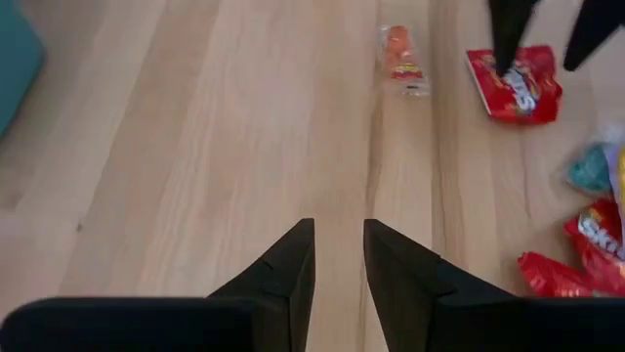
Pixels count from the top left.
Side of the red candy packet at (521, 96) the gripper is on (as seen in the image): left
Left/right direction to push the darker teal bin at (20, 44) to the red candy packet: right.
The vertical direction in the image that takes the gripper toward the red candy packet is up.
